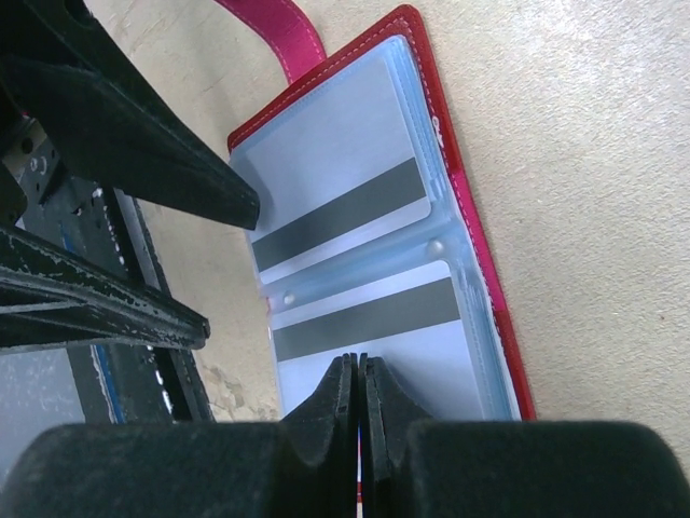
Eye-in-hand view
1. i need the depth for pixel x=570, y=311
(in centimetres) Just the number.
12.5
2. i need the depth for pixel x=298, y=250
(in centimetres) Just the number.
17.9
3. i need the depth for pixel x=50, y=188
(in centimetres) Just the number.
34.9
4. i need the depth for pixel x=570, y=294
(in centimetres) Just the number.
12.5
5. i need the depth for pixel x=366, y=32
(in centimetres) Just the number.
16.0
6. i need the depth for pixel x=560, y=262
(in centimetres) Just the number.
12.6
